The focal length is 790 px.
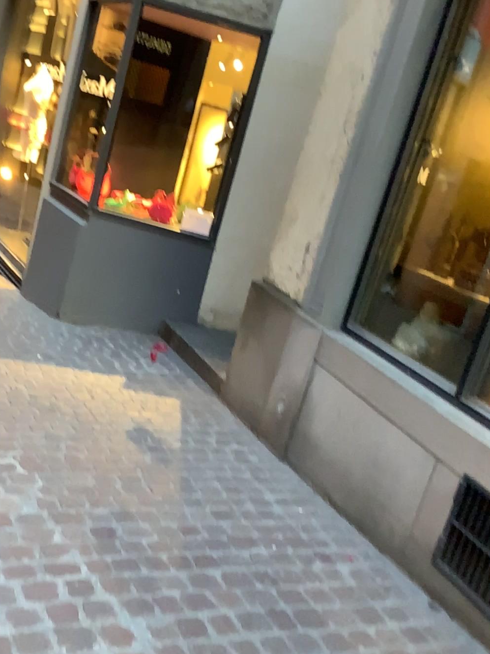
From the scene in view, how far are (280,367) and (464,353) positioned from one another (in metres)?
0.94

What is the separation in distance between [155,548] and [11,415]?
1230mm

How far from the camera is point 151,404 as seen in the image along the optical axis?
13.7 ft

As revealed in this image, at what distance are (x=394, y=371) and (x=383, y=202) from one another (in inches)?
30.8

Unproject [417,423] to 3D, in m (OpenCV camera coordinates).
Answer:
(0.62, 0.35, 2.88)

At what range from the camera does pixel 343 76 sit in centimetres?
378

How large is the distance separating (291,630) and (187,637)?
1.09ft

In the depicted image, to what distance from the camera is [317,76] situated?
13.5 ft

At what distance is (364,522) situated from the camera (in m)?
3.07

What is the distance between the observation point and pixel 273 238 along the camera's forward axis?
4.30m

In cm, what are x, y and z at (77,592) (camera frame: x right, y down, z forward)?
(-47, 75, 222)

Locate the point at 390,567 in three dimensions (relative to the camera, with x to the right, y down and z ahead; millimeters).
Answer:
(524, 862, 2853)

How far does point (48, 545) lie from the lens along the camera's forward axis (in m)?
2.43

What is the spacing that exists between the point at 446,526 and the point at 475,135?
1692 mm

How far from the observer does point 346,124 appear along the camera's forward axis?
3685 mm

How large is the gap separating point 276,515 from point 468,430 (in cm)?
83

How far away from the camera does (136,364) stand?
4.97 meters

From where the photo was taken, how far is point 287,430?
371 cm
